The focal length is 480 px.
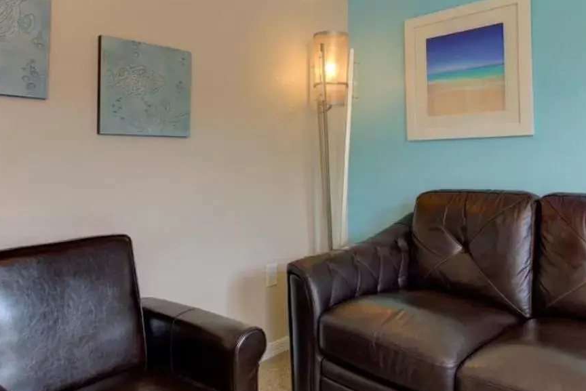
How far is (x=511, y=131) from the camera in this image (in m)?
2.34

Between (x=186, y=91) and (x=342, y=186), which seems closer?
(x=186, y=91)

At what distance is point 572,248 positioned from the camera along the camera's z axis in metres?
1.92

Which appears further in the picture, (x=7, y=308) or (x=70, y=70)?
(x=70, y=70)

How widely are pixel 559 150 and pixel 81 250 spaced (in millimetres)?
2113

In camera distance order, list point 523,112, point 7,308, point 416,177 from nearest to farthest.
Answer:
1. point 7,308
2. point 523,112
3. point 416,177

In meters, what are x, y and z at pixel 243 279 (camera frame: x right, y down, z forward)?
(-0.25, 0.43, 2.63)

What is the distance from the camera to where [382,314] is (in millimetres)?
1888

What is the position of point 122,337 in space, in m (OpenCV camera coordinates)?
(-0.59, 0.49, 1.77)

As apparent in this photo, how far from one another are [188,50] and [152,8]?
245 mm

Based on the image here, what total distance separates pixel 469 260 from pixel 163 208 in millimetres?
1431

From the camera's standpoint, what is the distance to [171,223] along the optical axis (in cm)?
230

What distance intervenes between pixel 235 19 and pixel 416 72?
3.57 ft

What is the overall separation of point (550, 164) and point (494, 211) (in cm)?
39

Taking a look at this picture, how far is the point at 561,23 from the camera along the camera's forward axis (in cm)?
213

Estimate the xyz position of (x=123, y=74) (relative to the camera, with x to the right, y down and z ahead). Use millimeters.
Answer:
(-720, -529, 2055)

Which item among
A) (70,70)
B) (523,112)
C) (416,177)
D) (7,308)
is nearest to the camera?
(7,308)

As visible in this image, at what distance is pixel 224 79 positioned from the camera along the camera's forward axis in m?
2.44

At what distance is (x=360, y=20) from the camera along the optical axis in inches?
119

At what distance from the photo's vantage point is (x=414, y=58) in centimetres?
273

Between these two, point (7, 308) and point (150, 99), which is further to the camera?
point (150, 99)

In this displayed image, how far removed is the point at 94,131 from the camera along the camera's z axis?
2024 mm

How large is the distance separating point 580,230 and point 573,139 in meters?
0.49
